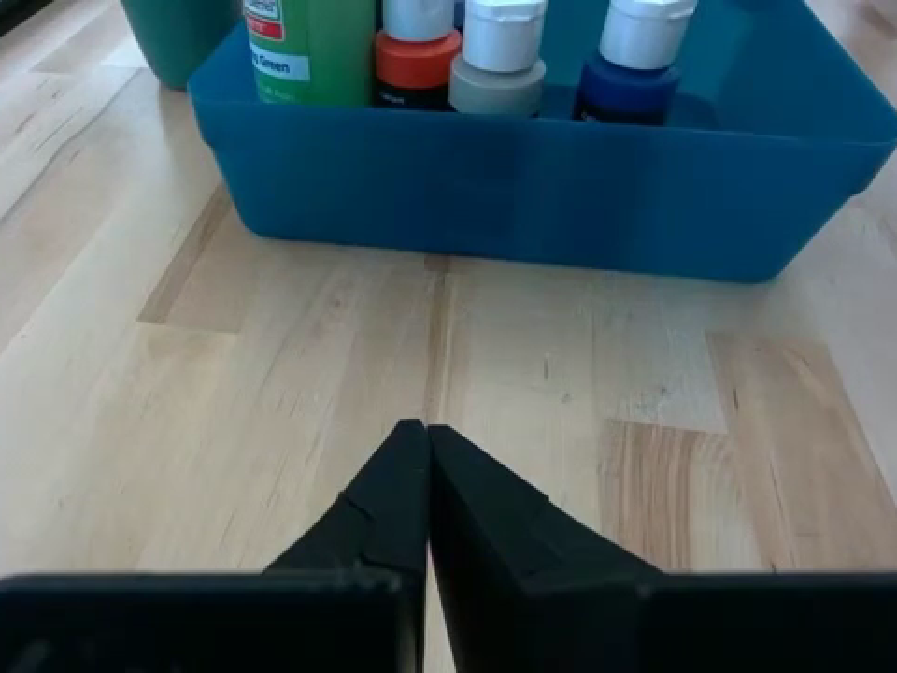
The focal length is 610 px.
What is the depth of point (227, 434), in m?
0.206
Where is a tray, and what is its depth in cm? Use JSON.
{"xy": [552, 178], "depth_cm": 22.0}
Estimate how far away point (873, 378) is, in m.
0.214
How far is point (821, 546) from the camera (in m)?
0.174
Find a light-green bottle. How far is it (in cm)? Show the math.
Location: (311, 47)
Edge pixels: (251, 54), (372, 54)
Apparent span = 372 - 251 = 121 px
True span ≈ 4.6 cm
Distance = focal length * true span / apparent span = 610 * 4.6 / 121 = 23.2 cm
